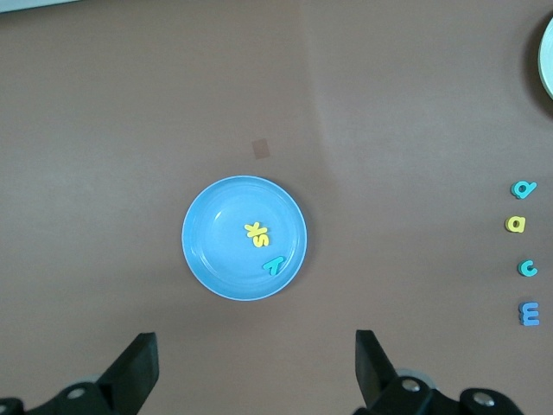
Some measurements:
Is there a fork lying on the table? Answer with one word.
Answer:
No
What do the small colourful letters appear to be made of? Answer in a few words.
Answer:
Plastic or foam
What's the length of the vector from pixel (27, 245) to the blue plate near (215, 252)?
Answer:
Straight line: 0.337 m.
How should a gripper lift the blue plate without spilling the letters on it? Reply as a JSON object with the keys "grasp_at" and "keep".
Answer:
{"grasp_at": "rim", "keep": "level"}
